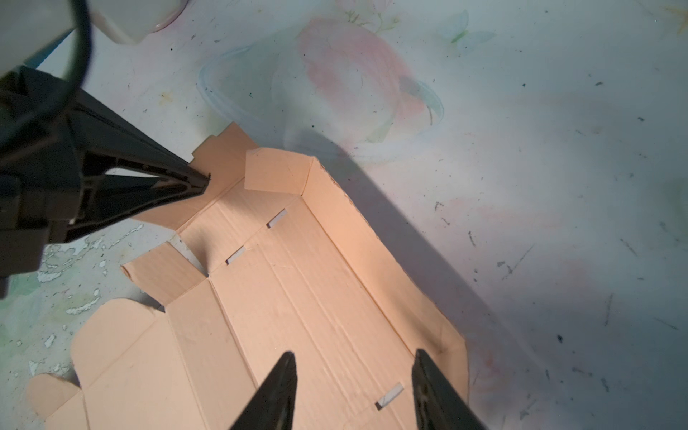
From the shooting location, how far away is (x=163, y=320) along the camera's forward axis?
19.9 centimetres

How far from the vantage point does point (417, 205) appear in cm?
18.2

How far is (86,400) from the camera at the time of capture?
198mm

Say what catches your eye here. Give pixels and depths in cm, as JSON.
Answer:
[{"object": "box floor", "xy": [297, 290], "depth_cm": 18.3}]

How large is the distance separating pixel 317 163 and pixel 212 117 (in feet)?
0.532

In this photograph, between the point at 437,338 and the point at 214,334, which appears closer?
the point at 437,338

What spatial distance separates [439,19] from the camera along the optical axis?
0.734 ft

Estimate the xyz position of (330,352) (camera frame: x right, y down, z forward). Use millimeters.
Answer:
(-14, 82, 166)

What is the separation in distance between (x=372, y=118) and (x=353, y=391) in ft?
0.643

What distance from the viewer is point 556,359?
0.139 meters

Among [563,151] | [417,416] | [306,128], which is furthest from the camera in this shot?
[306,128]

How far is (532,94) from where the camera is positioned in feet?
0.606

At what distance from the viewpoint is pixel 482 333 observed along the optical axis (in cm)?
15.1

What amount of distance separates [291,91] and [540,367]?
281 mm

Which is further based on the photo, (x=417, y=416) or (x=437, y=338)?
(x=437, y=338)

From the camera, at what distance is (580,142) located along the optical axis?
168mm

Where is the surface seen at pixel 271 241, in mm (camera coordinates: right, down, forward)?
(-64, 13, 199)

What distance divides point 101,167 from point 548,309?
9.93 inches
